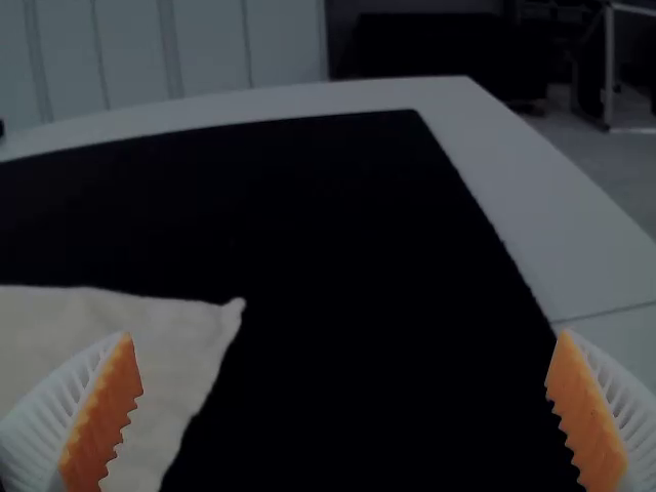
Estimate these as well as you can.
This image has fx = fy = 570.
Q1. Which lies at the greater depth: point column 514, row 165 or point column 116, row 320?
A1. point column 514, row 165

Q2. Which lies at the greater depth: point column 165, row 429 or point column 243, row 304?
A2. point column 243, row 304

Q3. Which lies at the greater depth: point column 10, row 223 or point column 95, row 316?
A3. point column 10, row 223

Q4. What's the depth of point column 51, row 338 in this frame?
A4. 16.2 inches

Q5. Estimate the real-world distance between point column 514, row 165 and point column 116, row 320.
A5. 19.9 inches

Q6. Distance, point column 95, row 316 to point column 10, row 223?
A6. 11.5 inches

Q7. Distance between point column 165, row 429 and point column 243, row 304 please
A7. 5.2 inches

